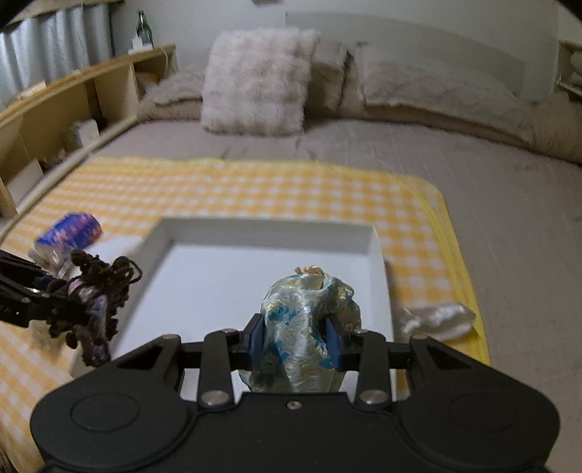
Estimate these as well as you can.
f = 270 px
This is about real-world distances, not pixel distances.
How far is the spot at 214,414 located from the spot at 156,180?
63.2 cm

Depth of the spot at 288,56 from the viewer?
61.7 cm

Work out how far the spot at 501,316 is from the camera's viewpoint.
28.5 cm

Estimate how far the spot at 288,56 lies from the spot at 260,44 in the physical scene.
10.1 cm

